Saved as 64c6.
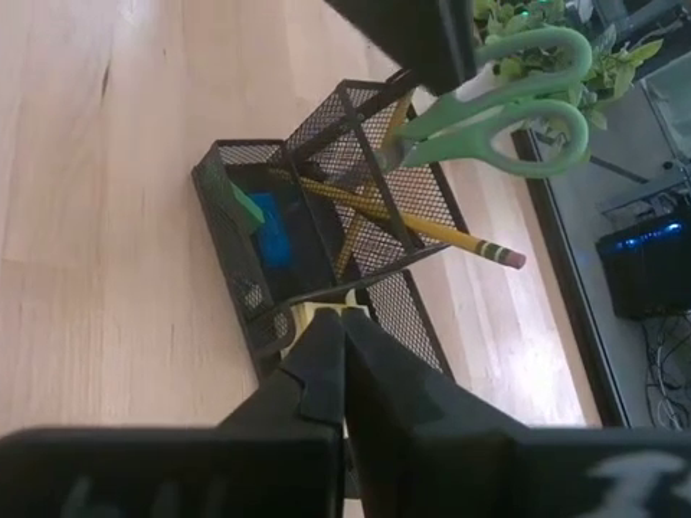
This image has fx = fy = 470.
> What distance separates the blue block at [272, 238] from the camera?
301 mm
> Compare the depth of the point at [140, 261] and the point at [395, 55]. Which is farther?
The point at [140, 261]
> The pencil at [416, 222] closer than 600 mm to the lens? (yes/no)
Yes
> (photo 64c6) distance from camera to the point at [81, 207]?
235 mm
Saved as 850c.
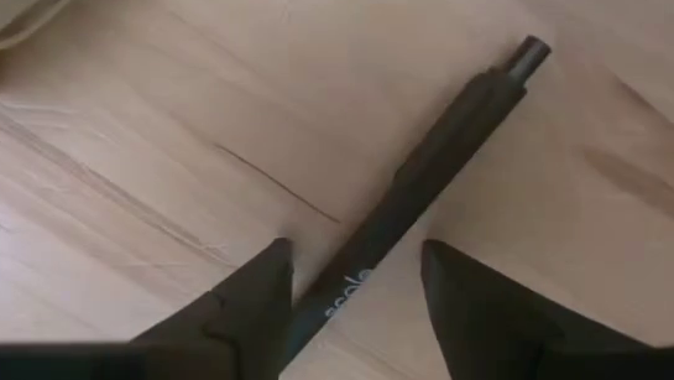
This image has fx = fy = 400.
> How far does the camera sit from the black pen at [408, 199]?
93 mm
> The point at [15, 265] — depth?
116 mm
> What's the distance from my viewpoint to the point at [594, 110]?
90 mm
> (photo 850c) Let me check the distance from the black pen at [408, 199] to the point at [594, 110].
45 mm
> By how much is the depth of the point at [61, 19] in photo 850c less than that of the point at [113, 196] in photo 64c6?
156 mm
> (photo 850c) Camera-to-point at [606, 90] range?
88 mm
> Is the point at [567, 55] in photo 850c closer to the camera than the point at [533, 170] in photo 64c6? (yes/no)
Yes
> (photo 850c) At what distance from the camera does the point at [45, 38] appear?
93 mm
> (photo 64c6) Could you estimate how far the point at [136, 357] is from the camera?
226 mm
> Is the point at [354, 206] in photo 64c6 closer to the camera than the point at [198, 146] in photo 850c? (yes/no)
No
